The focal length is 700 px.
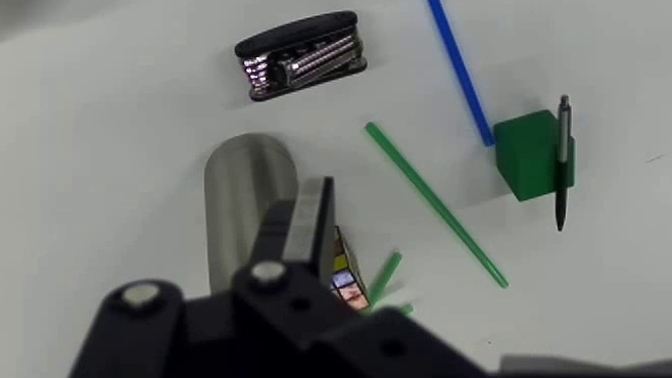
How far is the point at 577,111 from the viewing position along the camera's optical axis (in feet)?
1.932

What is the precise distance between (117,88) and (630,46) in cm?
40.5

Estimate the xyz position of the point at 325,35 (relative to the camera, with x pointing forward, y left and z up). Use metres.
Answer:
(0.478, 0.007, 0.107)

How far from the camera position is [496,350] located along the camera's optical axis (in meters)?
0.763

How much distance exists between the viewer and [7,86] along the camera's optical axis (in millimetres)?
483

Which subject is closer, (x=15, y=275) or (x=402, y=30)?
(x=402, y=30)

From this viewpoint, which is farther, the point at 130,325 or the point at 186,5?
the point at 186,5

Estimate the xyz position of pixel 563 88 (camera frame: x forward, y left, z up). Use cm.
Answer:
(57.1, -19.1, 8.4)

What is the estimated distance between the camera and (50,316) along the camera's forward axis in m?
0.612

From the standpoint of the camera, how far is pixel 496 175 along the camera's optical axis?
0.615 m

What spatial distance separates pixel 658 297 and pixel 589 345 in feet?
0.304

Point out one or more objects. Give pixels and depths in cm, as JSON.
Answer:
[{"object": "green block", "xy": [524, 157], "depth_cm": 55.5}]

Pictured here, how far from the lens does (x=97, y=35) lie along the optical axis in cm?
47.4

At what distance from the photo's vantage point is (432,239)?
0.647m

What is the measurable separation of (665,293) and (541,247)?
0.187m

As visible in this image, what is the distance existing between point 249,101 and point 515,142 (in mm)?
215

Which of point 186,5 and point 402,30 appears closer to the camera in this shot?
point 186,5

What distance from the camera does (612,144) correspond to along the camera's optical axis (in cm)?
61.9
